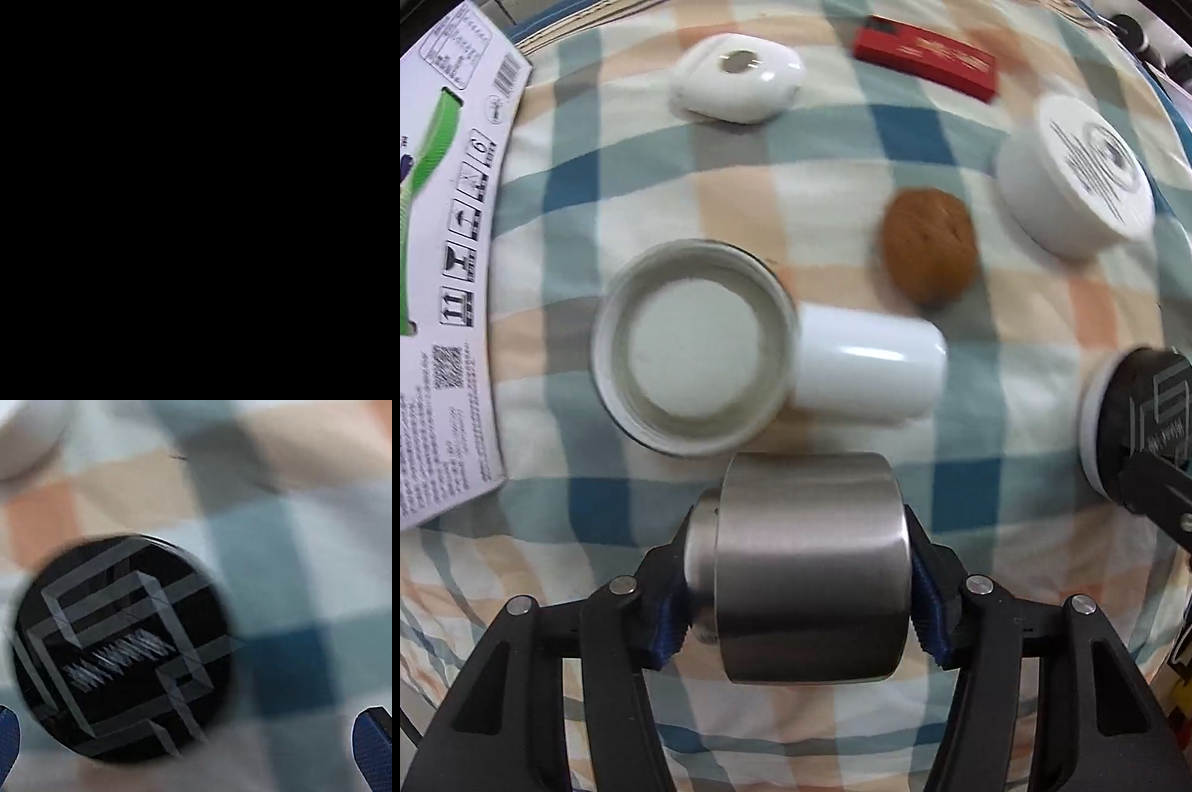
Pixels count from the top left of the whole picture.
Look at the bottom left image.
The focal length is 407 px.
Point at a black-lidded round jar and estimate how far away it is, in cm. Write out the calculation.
Position in the image: (121, 649)
Opposite edges: (96, 539), (148, 761)
Size in pixels = √((148 − 96)² + (761 − 539)²) = 228 px
Real size ≈ 9.9 cm
Distance from the camera = focal length × real size / size in pixels = 407 × 9.9 / 228 = 17.7 cm
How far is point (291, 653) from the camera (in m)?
0.157
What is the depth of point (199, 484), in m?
0.153
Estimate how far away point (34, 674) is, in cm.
17.2
